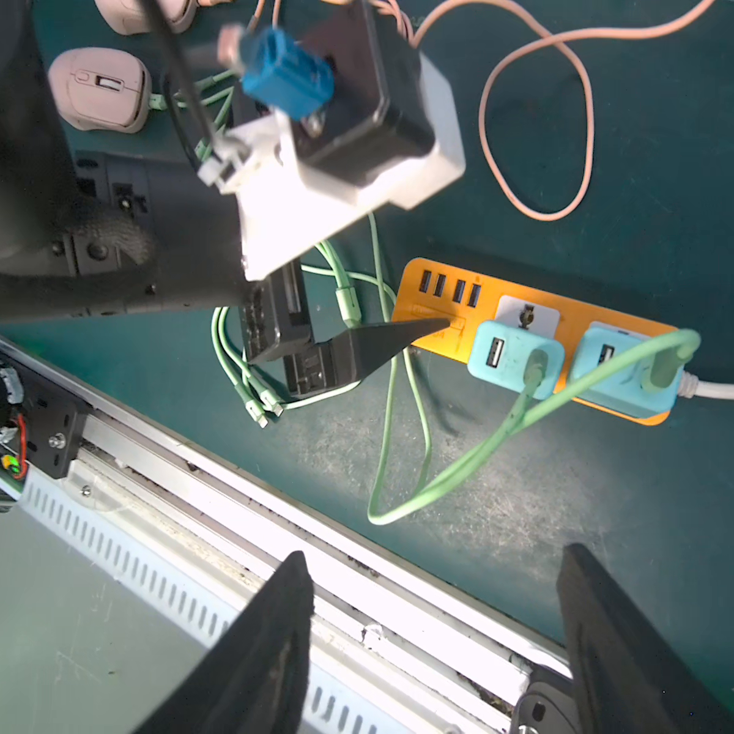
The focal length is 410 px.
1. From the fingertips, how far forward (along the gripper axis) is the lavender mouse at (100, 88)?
About 12.9 in.
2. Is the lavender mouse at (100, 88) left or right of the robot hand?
My answer: left.
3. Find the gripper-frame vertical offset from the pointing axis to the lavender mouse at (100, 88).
The gripper should go 4.4 in up.
